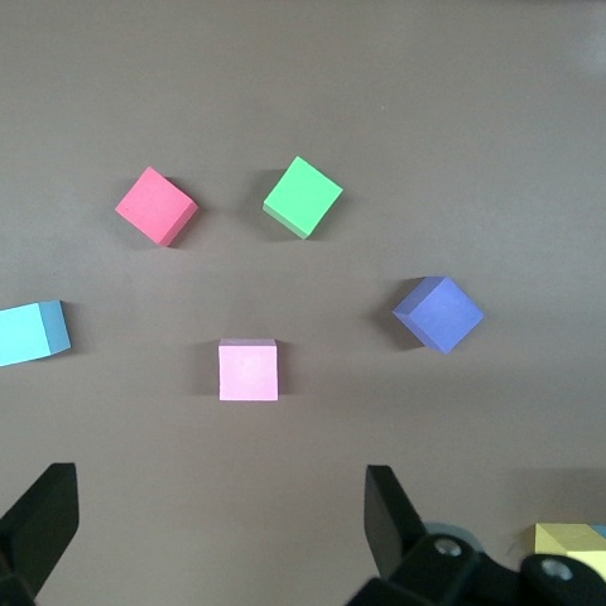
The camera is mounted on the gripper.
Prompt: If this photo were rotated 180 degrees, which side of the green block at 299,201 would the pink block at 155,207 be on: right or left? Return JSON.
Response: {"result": "right"}

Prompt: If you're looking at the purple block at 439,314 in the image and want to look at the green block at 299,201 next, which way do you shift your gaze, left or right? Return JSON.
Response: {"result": "left"}

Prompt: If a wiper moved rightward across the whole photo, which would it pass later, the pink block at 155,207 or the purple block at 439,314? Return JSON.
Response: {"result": "the purple block"}

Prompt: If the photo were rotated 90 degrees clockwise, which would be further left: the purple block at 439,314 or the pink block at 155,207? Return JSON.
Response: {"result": "the purple block"}

